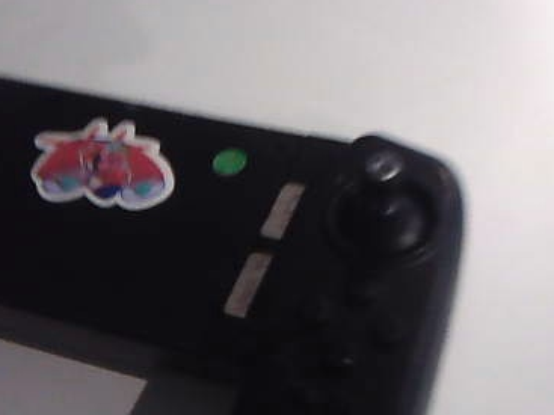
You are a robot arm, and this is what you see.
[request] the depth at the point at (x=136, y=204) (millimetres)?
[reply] roughly 203 mm
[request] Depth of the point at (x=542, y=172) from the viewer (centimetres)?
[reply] roughly 21.9 cm
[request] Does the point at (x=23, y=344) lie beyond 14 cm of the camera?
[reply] yes
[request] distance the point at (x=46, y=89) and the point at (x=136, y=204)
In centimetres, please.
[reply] roughly 6.2 cm
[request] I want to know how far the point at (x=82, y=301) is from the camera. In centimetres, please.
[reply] roughly 18.5 cm
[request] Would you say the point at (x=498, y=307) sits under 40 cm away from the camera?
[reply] yes
